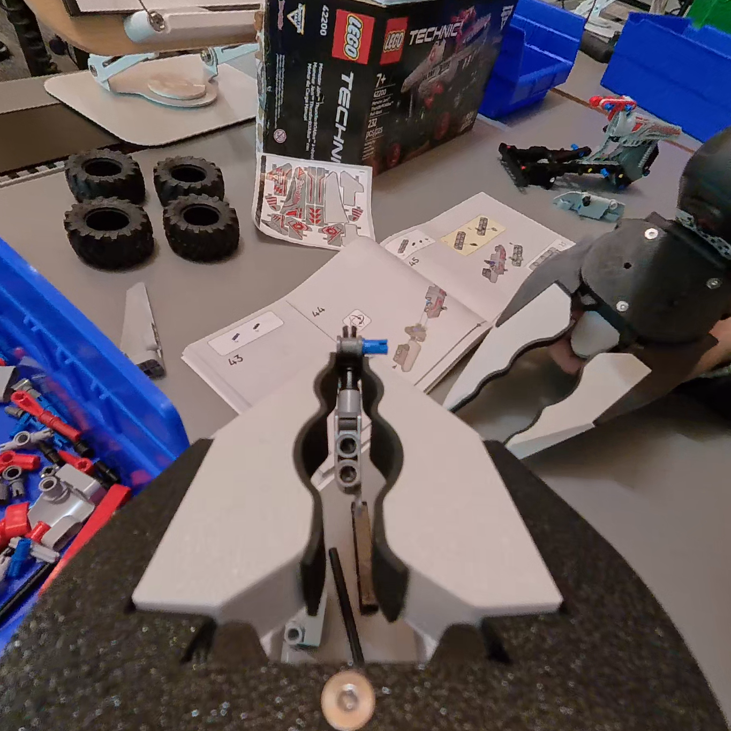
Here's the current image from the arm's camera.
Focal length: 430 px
Prompt: Estimate the real-world distance between the part-built model seen at (582, 157) and the sticker sheet seen at (316, 202).
Response: 342 millimeters

Prompt: Estimate the real-world distance between the open instruction booklet seen at (310, 335) and the spot at (473, 421).
Response: 127 millimeters

Prompt: Estimate the real-world distance between the spot at (690, 534) and the spot at (85, 551).
Response: 321 millimeters

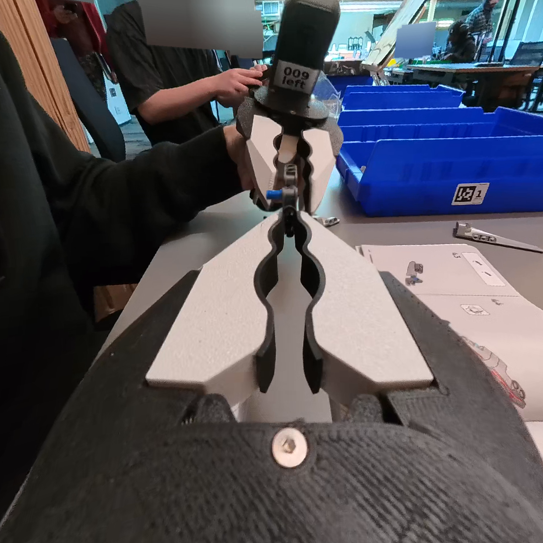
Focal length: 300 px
Prompt: Estimate the real-world distance between the spot at (4, 475) and the blue pin seen at (272, 194).
Response: 219 millimeters

Prompt: Estimate the real-world distance between the spot at (225, 205) and the spot at (295, 31).
Response: 244 millimeters

Prompt: Estimate the real-world distance between the spot at (293, 151) and the spot at (20, 209).
Response: 220 millimeters

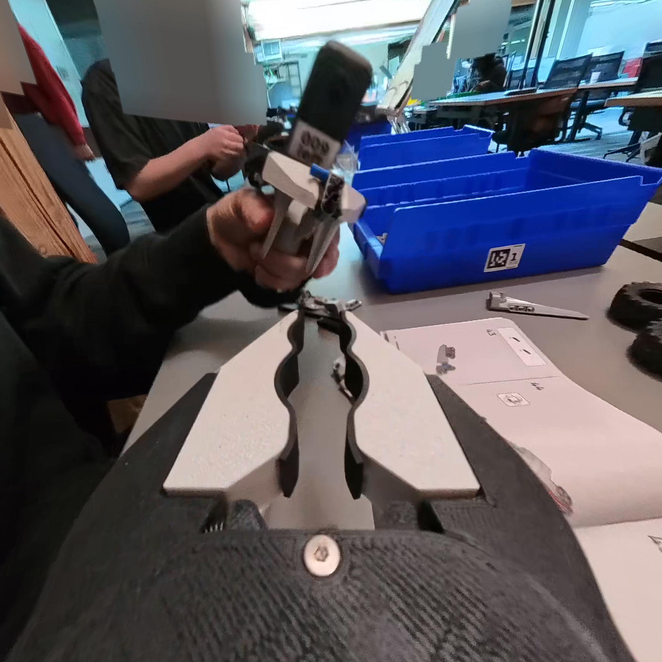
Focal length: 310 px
Prompt: Estimate the real-world distance between the spot at (562, 163) and the small grey lego assembly seen at (328, 305).
Response: 384 millimeters

Prompt: Estimate the real-world distance between the grey table seen at (411, 303) and the blue pin seen at (319, 171).
Response: 238 millimeters

Prompt: Estimate the real-world distance between the spot at (391, 460) and the spot at (543, 101).
Response: 3695 millimeters

